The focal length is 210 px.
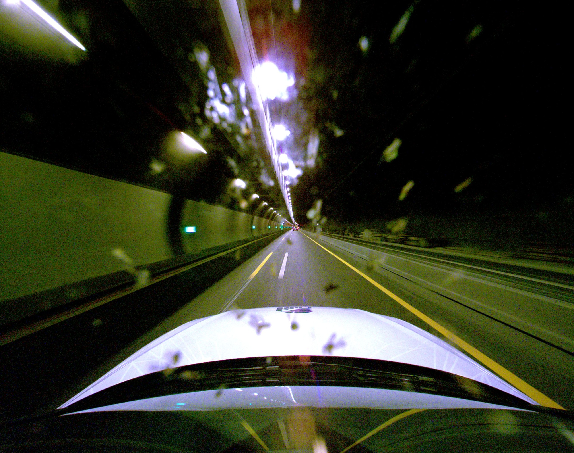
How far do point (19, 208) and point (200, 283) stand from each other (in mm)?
4190

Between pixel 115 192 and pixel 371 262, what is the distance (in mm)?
9794

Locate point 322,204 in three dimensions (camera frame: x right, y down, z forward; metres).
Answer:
(7.59, -5.01, 52.49)

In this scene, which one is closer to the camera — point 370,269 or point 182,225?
point 370,269

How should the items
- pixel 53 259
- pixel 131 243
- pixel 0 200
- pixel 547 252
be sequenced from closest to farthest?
pixel 0 200
pixel 53 259
pixel 131 243
pixel 547 252

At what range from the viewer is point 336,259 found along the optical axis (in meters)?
10.0

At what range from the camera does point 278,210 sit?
4861 centimetres

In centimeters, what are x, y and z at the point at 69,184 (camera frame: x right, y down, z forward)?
(-591, -107, 574)

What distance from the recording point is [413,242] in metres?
16.4

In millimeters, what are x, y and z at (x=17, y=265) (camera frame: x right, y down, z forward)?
(-5920, 864, 4654)

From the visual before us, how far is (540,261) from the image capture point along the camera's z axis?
859cm

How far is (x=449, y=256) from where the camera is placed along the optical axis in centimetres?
1081

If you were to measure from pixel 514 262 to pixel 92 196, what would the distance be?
1554 cm

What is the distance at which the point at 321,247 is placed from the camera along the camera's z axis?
15.8 meters

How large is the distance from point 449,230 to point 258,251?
13.2 metres

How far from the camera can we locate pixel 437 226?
16.1m

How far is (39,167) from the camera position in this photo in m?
4.98

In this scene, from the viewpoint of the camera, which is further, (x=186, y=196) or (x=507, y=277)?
(x=186, y=196)

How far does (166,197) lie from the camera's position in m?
9.95

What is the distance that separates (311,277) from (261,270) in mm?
1933

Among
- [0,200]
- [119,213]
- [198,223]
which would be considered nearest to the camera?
[0,200]

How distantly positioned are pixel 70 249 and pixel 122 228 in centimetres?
188

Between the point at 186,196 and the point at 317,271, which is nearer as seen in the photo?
the point at 317,271
